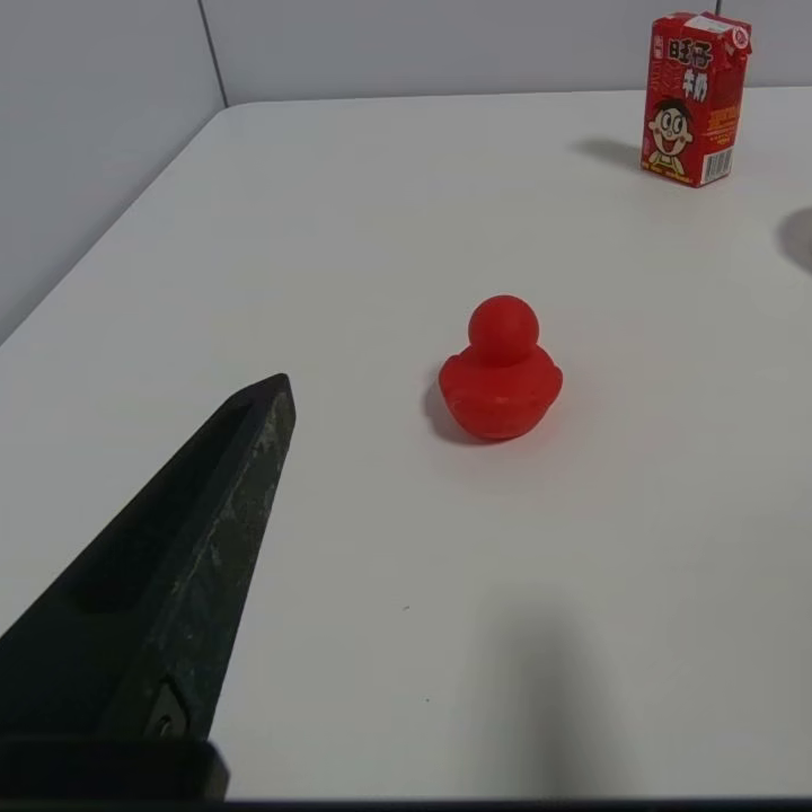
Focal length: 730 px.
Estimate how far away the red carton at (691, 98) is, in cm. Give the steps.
Actual size ~ 5.5 cm
Edges: (646, 95), (739, 103)
Apparent size = sqrt((739 - 646)**2 + (103 - 95)**2) = 93 px
Depth = focal length * actual size / apparent size = 730 * 5.5 / 93 = 43.2 cm
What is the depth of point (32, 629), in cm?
7.2
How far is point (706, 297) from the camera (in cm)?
34.8
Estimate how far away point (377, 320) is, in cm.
34.3
